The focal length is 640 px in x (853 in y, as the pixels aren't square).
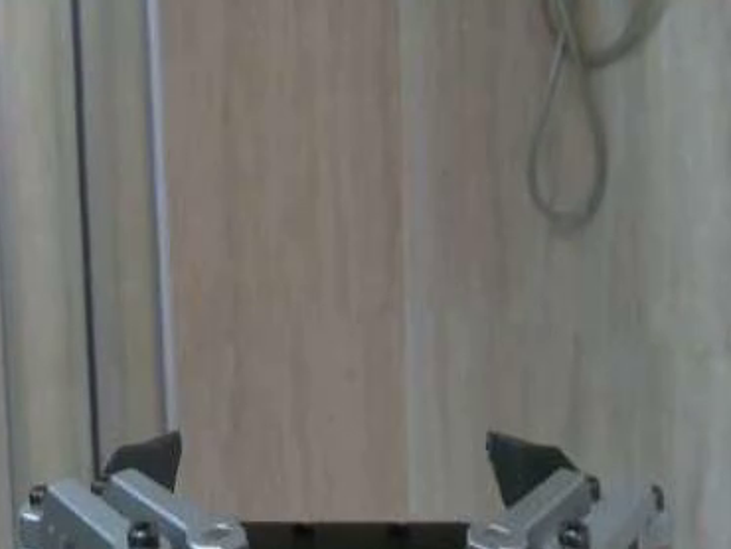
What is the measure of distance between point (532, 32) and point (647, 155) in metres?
0.264

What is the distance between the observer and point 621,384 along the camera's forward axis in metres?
1.104

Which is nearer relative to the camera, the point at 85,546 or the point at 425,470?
the point at 85,546

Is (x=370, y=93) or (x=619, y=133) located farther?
(x=370, y=93)

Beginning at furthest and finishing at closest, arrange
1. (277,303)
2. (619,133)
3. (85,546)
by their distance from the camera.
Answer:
1. (277,303)
2. (619,133)
3. (85,546)

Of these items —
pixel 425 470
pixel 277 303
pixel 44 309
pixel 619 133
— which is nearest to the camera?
pixel 44 309

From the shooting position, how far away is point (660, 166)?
3.415 ft

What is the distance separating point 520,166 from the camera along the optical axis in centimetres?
120.8

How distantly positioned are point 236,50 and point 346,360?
519 mm

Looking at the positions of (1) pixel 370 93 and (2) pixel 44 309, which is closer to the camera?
(2) pixel 44 309

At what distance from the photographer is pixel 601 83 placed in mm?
1096

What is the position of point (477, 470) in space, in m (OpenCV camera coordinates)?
(0.217, 0.289, 1.309)

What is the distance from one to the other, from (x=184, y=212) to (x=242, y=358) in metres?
0.232

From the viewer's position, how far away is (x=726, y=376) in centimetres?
99.6

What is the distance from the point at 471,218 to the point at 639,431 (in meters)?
0.411

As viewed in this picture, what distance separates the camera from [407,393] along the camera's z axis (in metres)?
1.421

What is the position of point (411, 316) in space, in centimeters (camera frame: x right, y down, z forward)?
(9.8, 6.6, 140.8)

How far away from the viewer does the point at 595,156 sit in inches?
43.78

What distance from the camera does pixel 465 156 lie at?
1296 millimetres

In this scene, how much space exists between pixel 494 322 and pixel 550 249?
0.511ft

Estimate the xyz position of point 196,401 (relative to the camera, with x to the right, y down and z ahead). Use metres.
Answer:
(-0.297, 0.167, 1.116)

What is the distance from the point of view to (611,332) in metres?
1.111

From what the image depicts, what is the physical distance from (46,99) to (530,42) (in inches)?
32.43
